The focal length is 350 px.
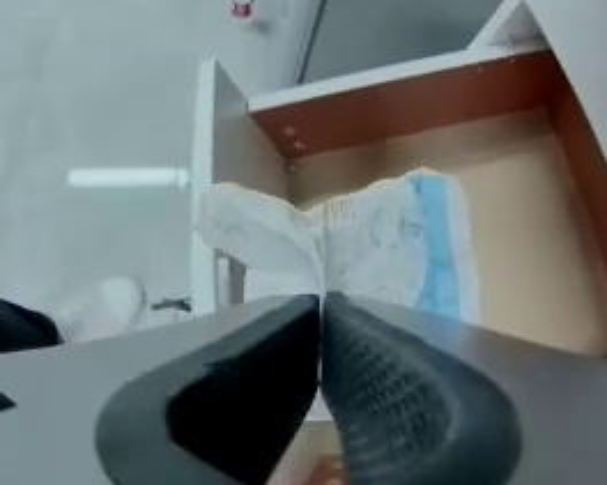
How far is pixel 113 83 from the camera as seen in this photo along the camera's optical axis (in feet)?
2.699

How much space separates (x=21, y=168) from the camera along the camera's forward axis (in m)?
0.743

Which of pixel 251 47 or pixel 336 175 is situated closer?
pixel 336 175

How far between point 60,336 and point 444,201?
849mm

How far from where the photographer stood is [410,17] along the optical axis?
2.128 ft

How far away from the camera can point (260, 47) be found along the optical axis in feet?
3.068

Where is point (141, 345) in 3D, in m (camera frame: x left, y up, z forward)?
(0.035, -0.024, 0.077)

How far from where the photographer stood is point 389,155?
13.46 inches

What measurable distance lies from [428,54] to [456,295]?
2.872 ft

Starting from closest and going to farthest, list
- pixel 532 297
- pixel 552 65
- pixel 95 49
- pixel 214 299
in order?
1. pixel 214 299
2. pixel 552 65
3. pixel 532 297
4. pixel 95 49

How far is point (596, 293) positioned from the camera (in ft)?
0.928

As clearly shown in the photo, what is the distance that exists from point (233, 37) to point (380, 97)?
866mm

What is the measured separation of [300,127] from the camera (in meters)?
0.305

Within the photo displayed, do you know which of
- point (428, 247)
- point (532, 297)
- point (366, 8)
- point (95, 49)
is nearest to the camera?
point (428, 247)

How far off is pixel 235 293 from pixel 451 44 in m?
0.887

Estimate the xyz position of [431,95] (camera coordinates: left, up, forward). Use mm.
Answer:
(-114, 124, 274)

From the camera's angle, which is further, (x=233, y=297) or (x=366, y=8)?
(x=366, y=8)

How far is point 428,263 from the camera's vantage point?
0.144 metres

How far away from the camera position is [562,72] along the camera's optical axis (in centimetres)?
24.6

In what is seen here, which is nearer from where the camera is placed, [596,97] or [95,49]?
[596,97]

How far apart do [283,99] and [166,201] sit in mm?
630

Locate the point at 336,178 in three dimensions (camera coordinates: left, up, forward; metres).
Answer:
(-0.034, 0.065, 0.353)

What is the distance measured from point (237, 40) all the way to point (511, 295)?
3.241 ft
